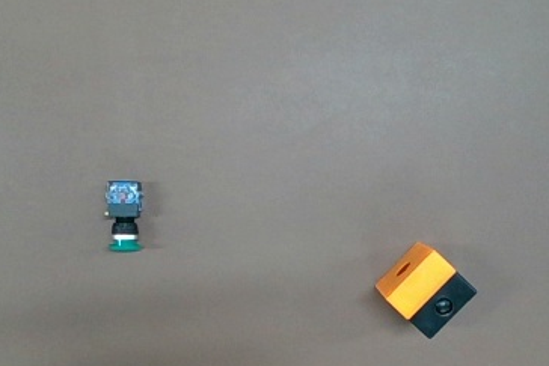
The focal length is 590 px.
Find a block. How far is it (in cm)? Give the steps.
Location: (421, 285)
Edges: (398, 262), (453, 317)
Size in the image = sqrt((453 - 398)^2 + (317 - 262)^2) = 78 px
Actual size: about 8.5 cm
Depth = focal length * actual size / size in the image = 590 * 8.5 / 78 = 64.3 cm
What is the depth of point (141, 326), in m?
0.692
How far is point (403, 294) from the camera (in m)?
0.603
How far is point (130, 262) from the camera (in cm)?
68.4
